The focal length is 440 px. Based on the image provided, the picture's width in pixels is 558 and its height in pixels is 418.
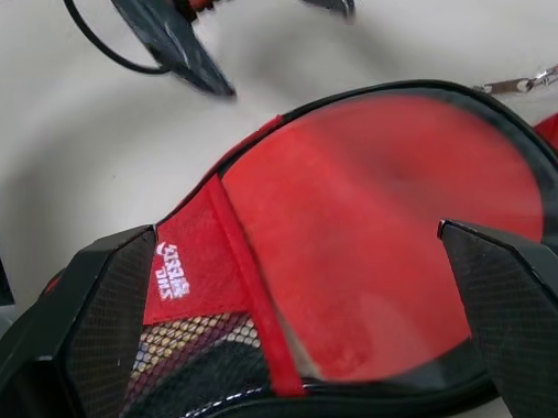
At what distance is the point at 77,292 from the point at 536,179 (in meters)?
0.220

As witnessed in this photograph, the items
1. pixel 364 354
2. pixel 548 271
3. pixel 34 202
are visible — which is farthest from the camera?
pixel 34 202

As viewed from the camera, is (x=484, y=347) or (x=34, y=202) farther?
(x=34, y=202)

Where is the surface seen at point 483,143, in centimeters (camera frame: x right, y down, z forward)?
(10.8, -3.5, 23.5)

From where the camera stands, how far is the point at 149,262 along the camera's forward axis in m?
0.098

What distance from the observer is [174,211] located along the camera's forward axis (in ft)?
0.875

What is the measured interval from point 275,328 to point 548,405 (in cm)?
14.7

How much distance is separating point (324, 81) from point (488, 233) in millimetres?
229

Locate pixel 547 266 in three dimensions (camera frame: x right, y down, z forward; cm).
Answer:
(4.5, 1.0, 7.5)

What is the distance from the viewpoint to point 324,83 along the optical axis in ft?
0.980

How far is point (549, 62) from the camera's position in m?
0.268

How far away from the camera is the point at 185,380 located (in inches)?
7.96

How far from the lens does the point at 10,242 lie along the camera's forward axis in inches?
11.43

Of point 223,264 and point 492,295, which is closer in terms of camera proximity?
point 492,295

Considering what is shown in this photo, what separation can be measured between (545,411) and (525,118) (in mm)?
223

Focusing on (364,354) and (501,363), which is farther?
(364,354)

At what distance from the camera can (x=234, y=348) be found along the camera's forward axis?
0.205 m

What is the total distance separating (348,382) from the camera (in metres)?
0.191

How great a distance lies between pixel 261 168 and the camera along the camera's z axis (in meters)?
0.257

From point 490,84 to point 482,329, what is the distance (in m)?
0.220

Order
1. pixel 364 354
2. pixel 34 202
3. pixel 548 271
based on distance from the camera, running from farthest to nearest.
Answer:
pixel 34 202 > pixel 364 354 > pixel 548 271

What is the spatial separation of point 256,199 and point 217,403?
0.108m

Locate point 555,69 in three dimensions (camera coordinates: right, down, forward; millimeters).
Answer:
(160, -81, 258)
